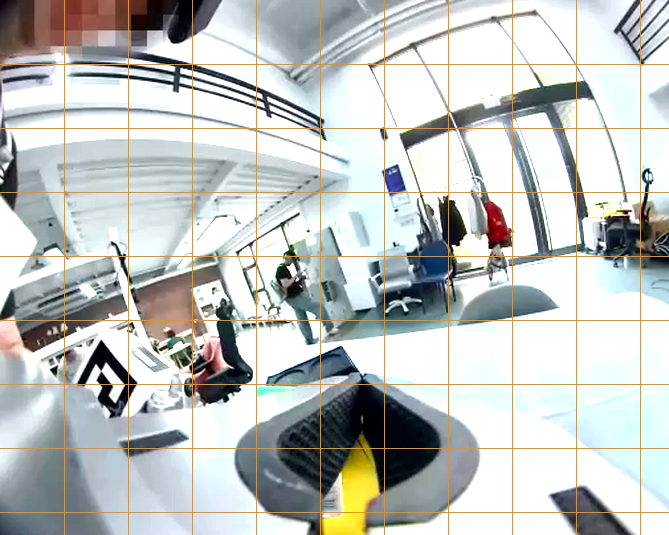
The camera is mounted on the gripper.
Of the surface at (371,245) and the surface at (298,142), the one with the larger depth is the surface at (371,245).
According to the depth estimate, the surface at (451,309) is 2.14 meters from the camera.
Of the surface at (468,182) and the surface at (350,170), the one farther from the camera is the surface at (350,170).
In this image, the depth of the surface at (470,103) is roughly 2.35 meters.
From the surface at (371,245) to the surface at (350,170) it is 1.46 meters.
